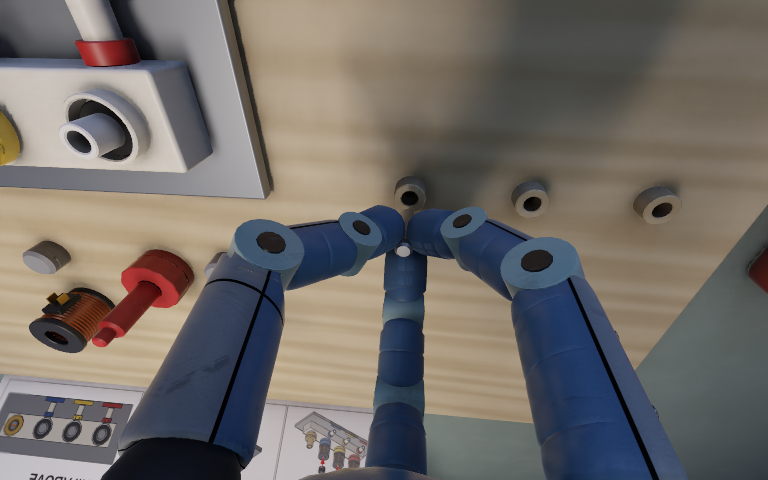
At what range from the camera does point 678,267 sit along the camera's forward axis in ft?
0.60

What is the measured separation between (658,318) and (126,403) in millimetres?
469

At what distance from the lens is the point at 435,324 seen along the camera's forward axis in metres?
0.23

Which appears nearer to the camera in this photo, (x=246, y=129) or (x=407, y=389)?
(x=407, y=389)

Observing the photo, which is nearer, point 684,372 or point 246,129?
point 246,129

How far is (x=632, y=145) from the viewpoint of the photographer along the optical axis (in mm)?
148

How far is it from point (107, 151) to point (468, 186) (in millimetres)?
153

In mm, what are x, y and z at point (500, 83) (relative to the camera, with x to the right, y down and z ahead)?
(49, -66, 138)

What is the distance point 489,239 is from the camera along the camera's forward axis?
94mm

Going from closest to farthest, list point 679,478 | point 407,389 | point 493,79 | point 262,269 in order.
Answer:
point 679,478 < point 262,269 < point 407,389 < point 493,79

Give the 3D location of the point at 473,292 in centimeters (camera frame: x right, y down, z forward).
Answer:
(5.8, 3.4, 21.0)

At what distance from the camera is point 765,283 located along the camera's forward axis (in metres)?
0.18

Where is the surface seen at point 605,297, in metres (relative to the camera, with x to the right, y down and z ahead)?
(0.138, 0.036, 0.202)

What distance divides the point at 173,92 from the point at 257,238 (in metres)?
0.09

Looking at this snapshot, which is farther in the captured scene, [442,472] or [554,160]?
[442,472]

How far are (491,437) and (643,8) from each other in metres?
0.38

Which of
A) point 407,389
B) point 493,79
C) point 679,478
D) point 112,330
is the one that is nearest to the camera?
point 679,478

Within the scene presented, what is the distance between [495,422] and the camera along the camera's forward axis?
0.33 metres

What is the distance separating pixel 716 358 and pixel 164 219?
398mm

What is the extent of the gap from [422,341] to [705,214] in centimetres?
16.1

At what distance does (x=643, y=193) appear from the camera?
15.8cm

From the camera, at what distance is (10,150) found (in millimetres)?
133

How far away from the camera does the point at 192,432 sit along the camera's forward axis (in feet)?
0.15
